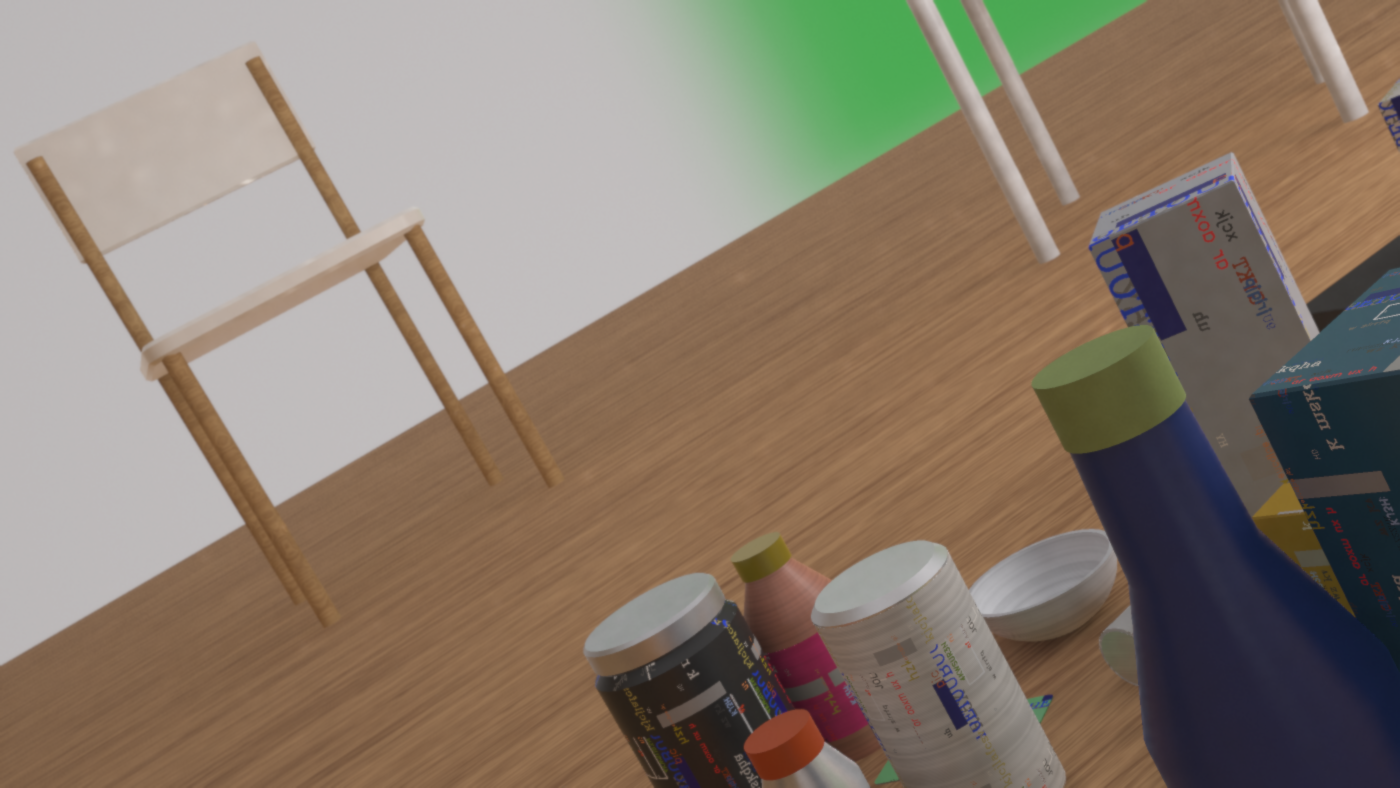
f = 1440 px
depth to the bowl seen at x=1045, y=580 (mm): 819
closest to lens, the jar seen at x=686, y=683 or the surface at x=1197, y=610: surface at x=1197, y=610
camera depth of the surface at x=740, y=418 (mm): 1871
camera depth of the surface at x=855, y=254 (mm): 2941
the surface at x=852, y=597 distance from viewpoint (mm): 609
viewer distance to the surface at x=911, y=774 (mm): 613
the surface at x=97, y=113 z-depth (mm): 2300
the surface at x=698, y=647 camera distance (mm): 697
